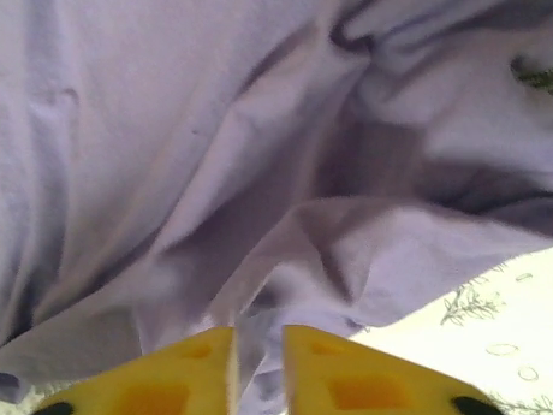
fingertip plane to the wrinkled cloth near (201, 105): 6 inches
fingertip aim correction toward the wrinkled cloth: 1 inch left / 0 inches up
